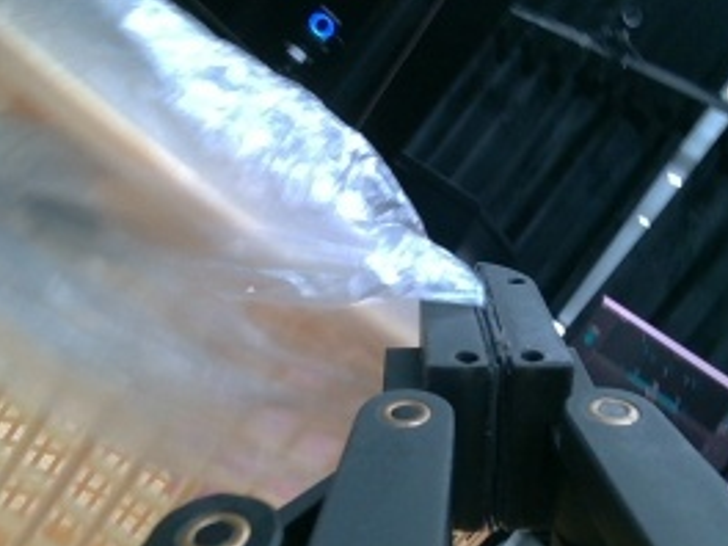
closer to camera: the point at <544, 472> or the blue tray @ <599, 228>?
I can't find the blue tray in this picture.
Where in the image can you see the bag?
<252, 172>
